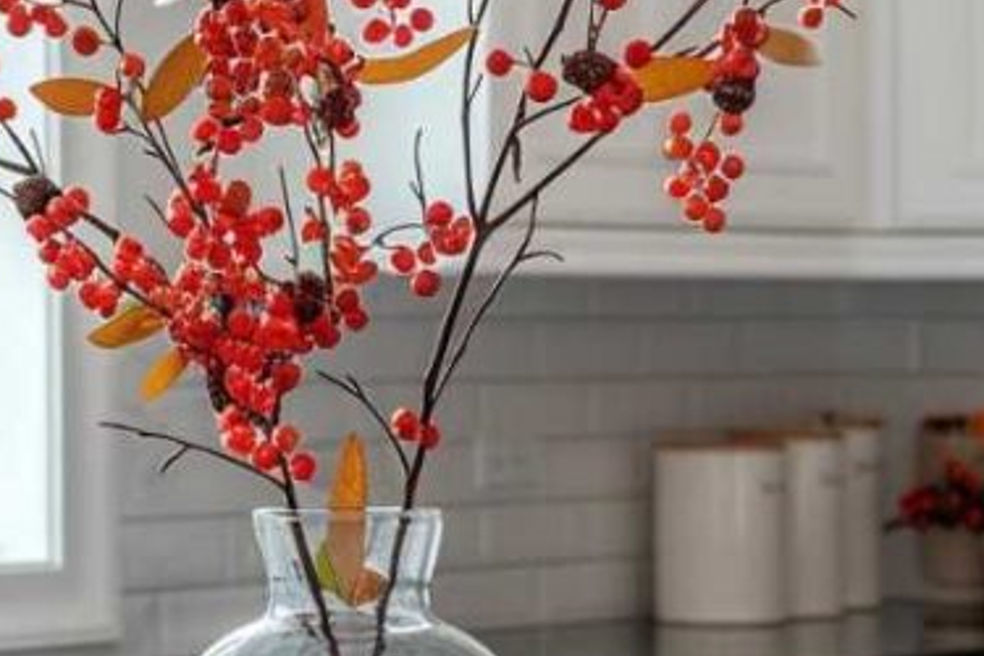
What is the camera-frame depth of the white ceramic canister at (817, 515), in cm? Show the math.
Edge pixels: (814, 429), (817, 622)
Real size parallel to the image plane ~ 26.3 cm
Apparent size = sqrt((817 - 814)**2 + (622 - 429)**2) = 193 px
Focal length ~ 3600 px
Depth = focal length * real size / apparent size = 3600 * 26.3 / 193 = 490.6 cm
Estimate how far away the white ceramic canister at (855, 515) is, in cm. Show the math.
Edge pixels: (855, 419), (866, 612)
Real size parallel to the image plane ~ 27.0 cm
Apparent size = sqrt((866 - 855)**2 + (612 - 419)**2) = 193 px
Depth = focal length * real size / apparent size = 3600 * 27.0 / 193 = 503.6 cm
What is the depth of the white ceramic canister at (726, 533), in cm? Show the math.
Edge pixels: (718, 439), (718, 630)
Real size parallel to the image plane ~ 25.2 cm
Apparent size = 630 - 439 = 191 px
Depth = focal length * real size / apparent size = 3600 * 25.2 / 191 = 475.0 cm
